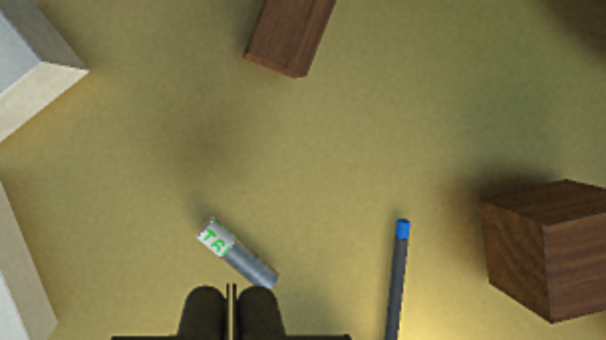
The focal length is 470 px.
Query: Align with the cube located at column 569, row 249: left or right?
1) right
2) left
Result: 1) right
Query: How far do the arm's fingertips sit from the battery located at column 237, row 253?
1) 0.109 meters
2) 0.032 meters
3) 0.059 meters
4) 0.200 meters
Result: 1) 0.109 meters
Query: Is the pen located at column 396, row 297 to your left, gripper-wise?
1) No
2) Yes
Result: 1) No
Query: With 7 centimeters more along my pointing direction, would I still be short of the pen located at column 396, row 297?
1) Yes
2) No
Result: 1) Yes
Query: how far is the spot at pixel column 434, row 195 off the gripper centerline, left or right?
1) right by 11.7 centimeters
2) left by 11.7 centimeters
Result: 1) right by 11.7 centimeters
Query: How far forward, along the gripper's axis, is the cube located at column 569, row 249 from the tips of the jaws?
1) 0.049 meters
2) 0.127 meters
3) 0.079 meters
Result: 3) 0.079 meters
